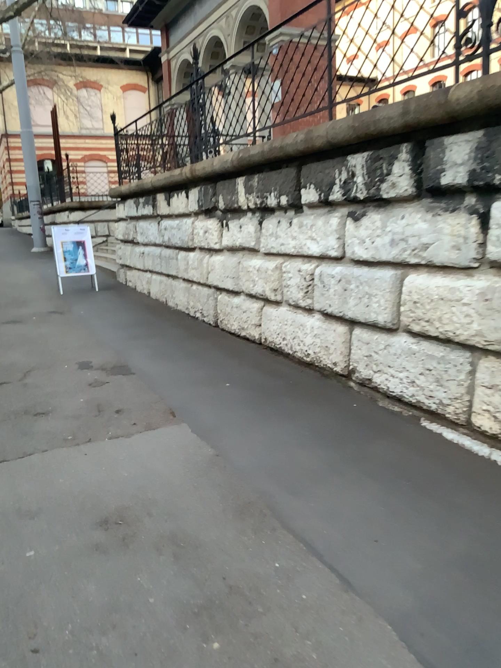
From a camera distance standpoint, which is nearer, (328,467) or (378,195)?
(328,467)

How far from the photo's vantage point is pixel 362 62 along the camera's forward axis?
4.04 m

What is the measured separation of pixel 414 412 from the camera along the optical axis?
3.72 meters

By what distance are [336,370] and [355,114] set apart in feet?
6.31

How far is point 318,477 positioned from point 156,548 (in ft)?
3.18

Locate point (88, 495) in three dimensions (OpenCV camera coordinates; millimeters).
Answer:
(-820, 863, 2855)

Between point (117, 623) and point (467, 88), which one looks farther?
point (467, 88)

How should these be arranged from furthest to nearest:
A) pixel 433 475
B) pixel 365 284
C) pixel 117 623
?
pixel 365 284 > pixel 433 475 > pixel 117 623

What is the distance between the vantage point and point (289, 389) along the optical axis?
14.4 ft

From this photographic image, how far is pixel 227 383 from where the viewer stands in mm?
4559

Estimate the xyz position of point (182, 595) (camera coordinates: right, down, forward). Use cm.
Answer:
(-25, 102, 212)

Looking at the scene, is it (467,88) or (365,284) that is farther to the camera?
(365,284)

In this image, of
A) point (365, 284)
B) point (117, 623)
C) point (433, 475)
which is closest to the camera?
point (117, 623)

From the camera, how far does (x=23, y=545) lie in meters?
2.45

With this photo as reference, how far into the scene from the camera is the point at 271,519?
260cm

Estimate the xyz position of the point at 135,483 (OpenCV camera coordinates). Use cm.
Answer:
(-61, 83, 298)

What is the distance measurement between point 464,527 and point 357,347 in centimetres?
190

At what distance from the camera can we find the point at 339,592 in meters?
2.11

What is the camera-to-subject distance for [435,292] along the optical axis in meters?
3.45

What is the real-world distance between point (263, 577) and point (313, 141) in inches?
134

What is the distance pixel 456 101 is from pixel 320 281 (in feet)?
6.04

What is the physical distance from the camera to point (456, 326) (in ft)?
10.8

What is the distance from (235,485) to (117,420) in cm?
128
